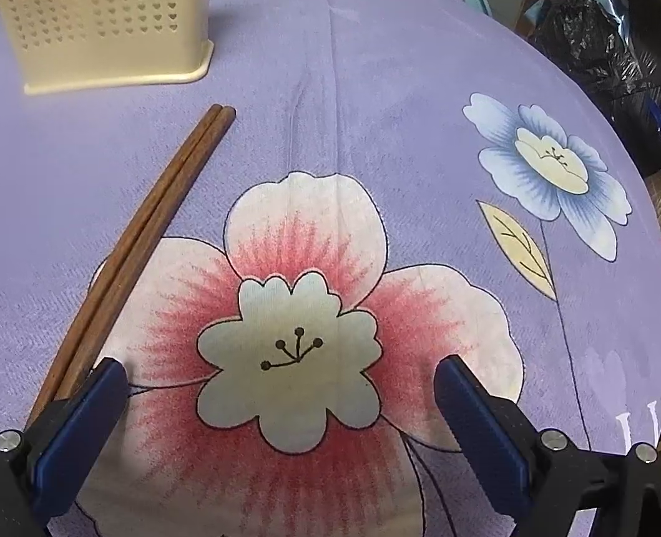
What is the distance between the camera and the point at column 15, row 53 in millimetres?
149 millimetres
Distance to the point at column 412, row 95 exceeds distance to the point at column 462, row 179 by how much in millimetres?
39 millimetres
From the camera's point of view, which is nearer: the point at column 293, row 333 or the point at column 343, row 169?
the point at column 293, row 333
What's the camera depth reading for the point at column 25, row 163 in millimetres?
146 millimetres
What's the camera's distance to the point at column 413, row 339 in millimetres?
135 millimetres
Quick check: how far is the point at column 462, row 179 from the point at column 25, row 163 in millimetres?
230 millimetres
